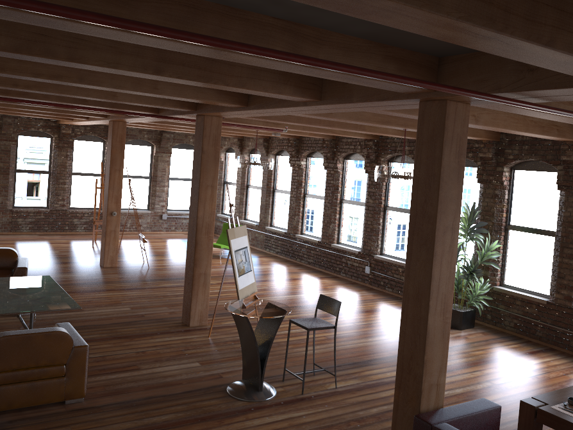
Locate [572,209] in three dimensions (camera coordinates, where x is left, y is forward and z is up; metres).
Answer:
(-4.26, 8.52, 0.08)

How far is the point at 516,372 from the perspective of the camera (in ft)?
24.8

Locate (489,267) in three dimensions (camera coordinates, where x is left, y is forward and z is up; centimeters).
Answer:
(-344, 973, -89)

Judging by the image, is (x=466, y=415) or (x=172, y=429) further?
(x=172, y=429)

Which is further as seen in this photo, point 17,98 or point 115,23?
point 17,98

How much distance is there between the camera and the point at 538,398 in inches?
206

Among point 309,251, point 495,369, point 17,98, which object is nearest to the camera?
point 495,369

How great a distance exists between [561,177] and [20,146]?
43.7 feet

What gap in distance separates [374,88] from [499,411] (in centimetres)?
293

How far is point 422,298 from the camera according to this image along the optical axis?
4.64 meters

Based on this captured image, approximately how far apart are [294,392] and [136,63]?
12.7ft

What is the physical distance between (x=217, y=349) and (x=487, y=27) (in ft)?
19.5

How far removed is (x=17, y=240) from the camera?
47.0 feet

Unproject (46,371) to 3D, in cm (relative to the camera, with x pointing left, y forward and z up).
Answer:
(226, 542, -147)

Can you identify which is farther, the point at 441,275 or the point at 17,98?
the point at 17,98

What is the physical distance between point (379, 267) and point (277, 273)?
2345 mm

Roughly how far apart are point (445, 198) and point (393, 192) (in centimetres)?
741

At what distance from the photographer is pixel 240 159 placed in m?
11.8

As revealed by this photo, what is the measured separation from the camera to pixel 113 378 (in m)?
6.29

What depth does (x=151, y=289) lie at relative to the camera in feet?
34.3

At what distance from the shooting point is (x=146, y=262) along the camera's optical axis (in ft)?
42.2

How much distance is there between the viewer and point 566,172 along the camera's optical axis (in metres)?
8.49

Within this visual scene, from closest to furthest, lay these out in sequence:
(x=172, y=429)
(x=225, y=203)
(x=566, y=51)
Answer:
1. (x=566, y=51)
2. (x=172, y=429)
3. (x=225, y=203)
